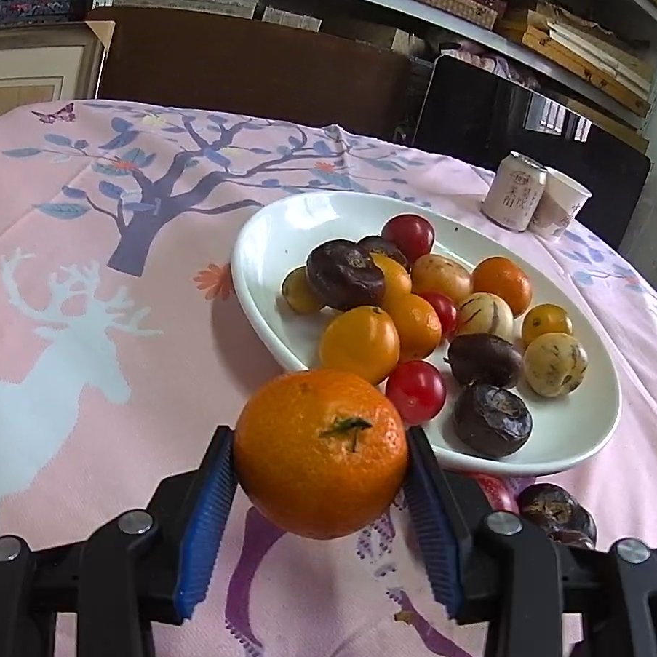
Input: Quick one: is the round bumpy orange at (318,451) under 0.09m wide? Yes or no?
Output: Yes
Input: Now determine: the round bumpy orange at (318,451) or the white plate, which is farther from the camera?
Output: The white plate
